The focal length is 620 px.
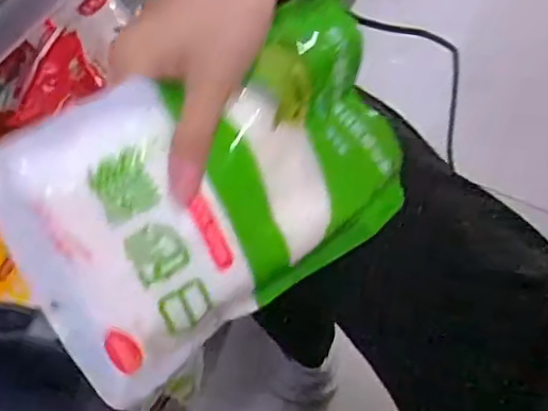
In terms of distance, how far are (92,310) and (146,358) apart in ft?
0.127

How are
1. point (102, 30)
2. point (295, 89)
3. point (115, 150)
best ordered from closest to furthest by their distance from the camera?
point (115, 150) → point (295, 89) → point (102, 30)

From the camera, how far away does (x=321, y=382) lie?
849 millimetres

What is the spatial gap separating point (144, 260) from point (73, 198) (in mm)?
46

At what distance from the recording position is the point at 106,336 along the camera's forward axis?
0.968ft

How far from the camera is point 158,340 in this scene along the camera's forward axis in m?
0.304

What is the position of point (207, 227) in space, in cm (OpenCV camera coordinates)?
(-3.2, 1.1, 29.6)

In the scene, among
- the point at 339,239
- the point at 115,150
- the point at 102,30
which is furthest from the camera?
the point at 102,30

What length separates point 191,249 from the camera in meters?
0.295

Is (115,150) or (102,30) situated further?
(102,30)

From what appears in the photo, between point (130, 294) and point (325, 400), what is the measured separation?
2.029ft

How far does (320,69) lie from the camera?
33.6cm

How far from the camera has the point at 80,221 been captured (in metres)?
0.272

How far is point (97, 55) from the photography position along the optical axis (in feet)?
2.904

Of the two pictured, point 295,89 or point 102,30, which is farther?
point 102,30

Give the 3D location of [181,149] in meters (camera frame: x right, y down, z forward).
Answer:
(-0.044, -0.027, 0.287)

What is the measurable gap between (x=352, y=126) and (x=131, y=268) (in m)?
0.152

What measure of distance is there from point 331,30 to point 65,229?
173mm

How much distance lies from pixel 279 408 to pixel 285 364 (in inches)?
2.35

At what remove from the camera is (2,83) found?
2.269 ft

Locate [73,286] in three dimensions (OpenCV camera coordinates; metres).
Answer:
(-0.095, 0.038, 0.281)

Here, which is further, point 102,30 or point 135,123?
point 102,30

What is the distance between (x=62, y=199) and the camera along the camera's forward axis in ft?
0.871
